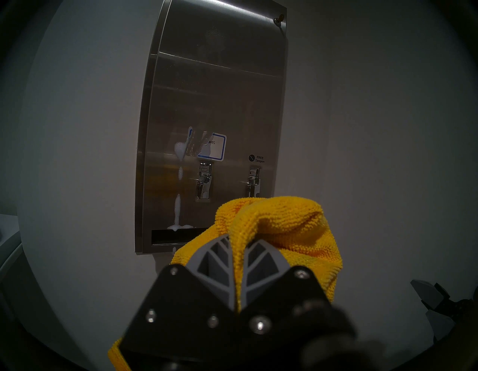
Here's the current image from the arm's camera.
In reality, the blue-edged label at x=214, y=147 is 5.1cm wide.
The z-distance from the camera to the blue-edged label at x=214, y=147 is 40.0cm.
